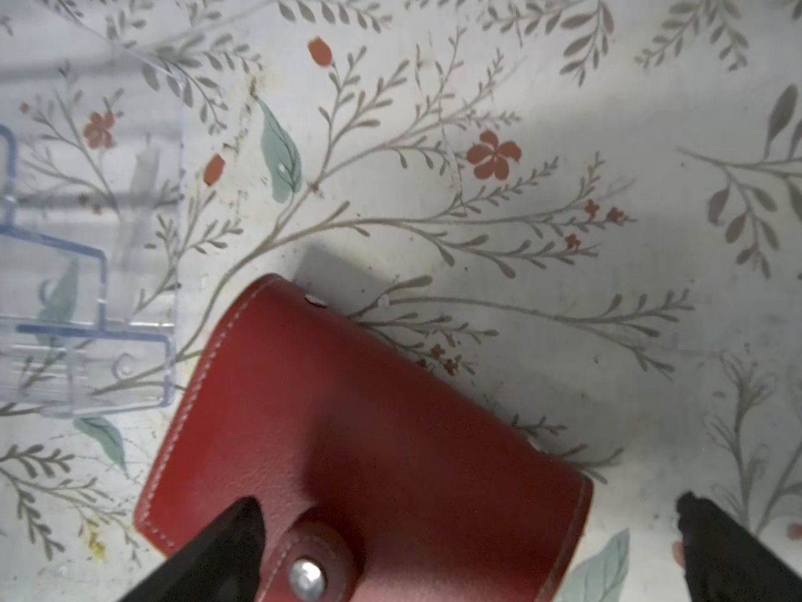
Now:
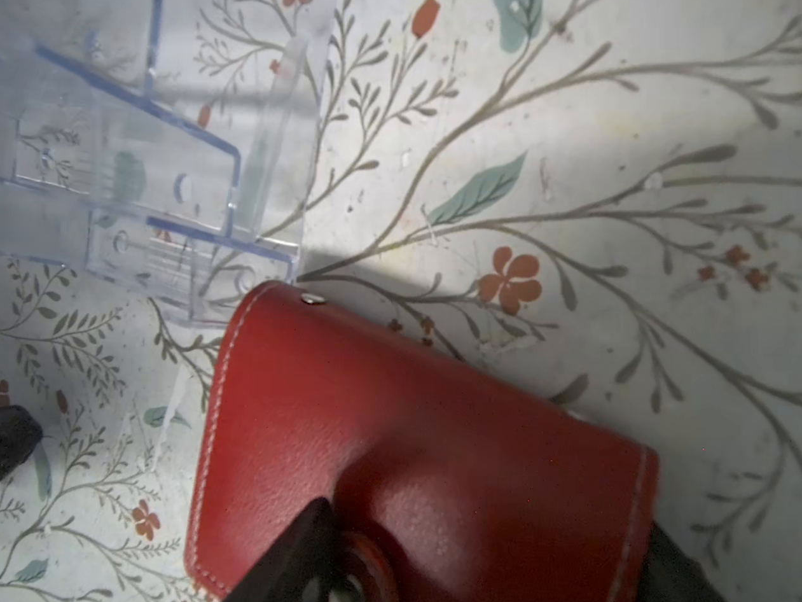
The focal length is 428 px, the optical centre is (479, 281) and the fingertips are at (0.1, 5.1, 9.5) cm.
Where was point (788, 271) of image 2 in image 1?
[468, 360]
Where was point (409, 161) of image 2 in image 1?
[207, 283]
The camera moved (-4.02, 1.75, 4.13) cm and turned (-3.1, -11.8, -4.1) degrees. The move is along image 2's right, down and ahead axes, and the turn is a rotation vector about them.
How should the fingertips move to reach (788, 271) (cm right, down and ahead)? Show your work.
In image 1: (468, 360)
Lens distortion: small
Without the rotation = (468, 360) rotated by (3.1, 11.8, 4.1) degrees = (552, 339)
Disparity in x = 552 − 788 = -236 px
Pixels from centre = 552 − 479 = 73 px
Depth = (focal length × move right − pixels from centre × move ahead) / disparity = (428 × (-4.02) − 73 × 4.13) / (-236) = (-1720.56 − 301.49) / (-236) = -2022.05 / (-236) = 8.6 cm
Right of the camera = (x − centre x) × depth / focal length = (788 − 479) × 8.6 / 428 = 6.2 cm
Down from the camera = (y − centre y) × depth / focal length = (271 − 281) × 8.6 / 428 = -0.2 cm
From the fingertips = (right, down, depth) − fingertips = (6.2, -0.2, 8.6) − (0.1, 5.1, 9.5) = (6.1, -5.3, -0.9) cm
Is that point where the fingertips would close? no
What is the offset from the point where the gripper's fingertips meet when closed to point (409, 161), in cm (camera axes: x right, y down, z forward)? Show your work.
In image 1: (207, 283)
Lens distortion: small
Without the rotation = (207, 283) rotated by (3.1, 11.8, 4.1) degrees = (319, 246)
Disparity in x = 319 − 409 = -90 px
Pixels from centre = 319 − 479 = -160 px
Depth = (focal length × move right − pixels from centre × move ahead) / disparity = (428 × (-4.02) − (-160) × 4.13) / (-90) = (-1720.56 − (-660.8)) / (-90) = -1059.76 / (-90) = 11.8 cm
Right of the camera ≈ -1.9 cm
Down from the camera ≈ -3.1 cm
From the fingertips = (right, down, depth) − fingertips = (-1.9, -3.1, 11.8) − (0.1, 5.1, 9.5) = (-2.0, -8.2, 2.3) cm
Is that point where the fingertips would close? no
